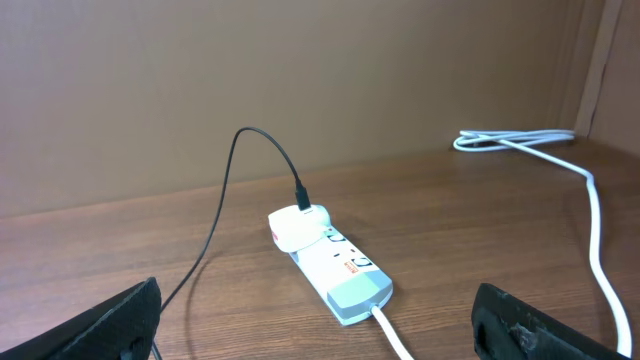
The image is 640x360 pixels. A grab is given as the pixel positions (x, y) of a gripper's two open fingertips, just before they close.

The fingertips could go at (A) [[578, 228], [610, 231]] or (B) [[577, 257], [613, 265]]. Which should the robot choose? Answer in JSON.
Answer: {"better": "A", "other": "slips"}

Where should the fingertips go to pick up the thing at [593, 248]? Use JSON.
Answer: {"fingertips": [[578, 211], [607, 215]]}

